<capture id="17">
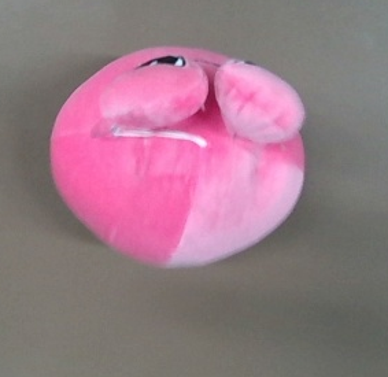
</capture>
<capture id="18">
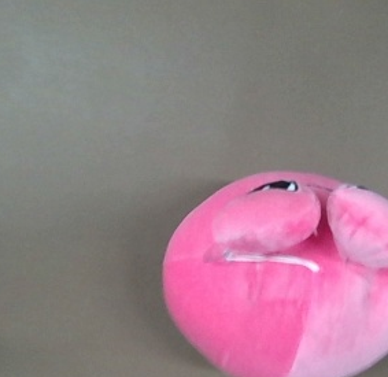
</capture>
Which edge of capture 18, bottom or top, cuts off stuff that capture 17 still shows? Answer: bottom
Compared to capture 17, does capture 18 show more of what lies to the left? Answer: yes
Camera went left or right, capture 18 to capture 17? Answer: right
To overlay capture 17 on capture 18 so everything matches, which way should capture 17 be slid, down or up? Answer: down
